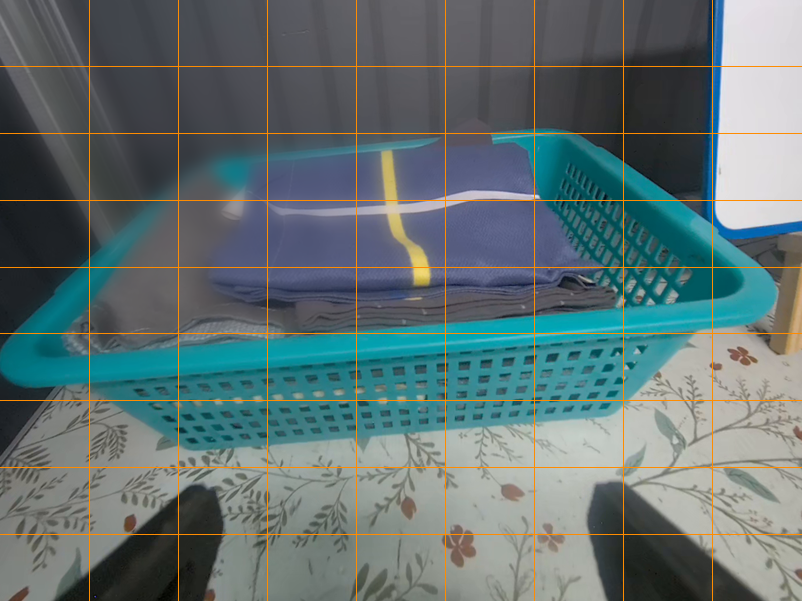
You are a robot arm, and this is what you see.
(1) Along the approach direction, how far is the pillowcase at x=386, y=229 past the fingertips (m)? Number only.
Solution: 0.171
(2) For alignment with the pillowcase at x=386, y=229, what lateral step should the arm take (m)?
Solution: left 0.007
